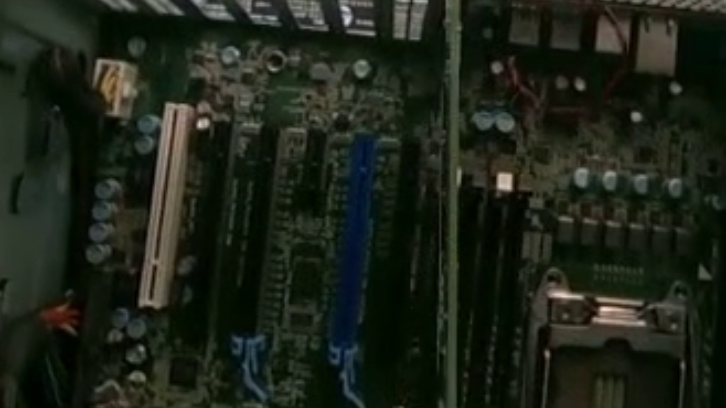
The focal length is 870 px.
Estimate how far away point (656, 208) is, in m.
0.385
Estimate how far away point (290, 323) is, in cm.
37.5
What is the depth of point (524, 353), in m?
0.374
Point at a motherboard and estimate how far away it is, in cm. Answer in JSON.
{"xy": [281, 259], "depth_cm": 37.8}
